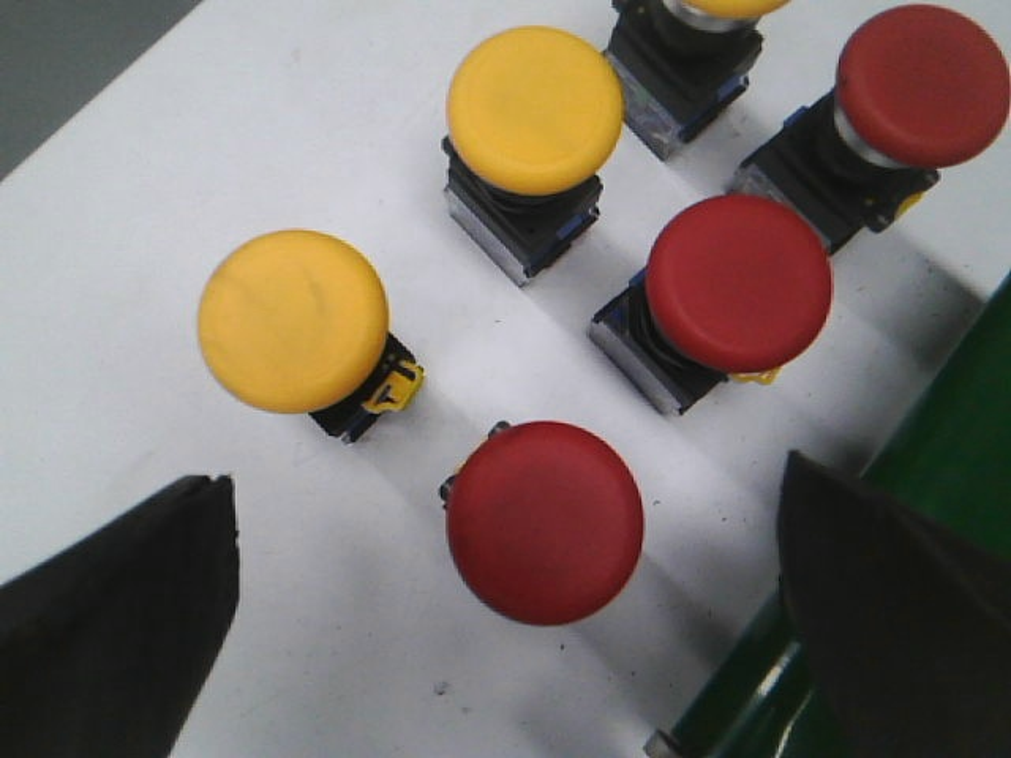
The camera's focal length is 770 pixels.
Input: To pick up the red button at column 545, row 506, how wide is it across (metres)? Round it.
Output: I'd say 0.04 metres.
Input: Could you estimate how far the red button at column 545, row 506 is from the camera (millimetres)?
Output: The camera is 149 millimetres from the red button at column 545, row 506.
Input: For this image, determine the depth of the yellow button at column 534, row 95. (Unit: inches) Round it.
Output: Maybe 7 inches.
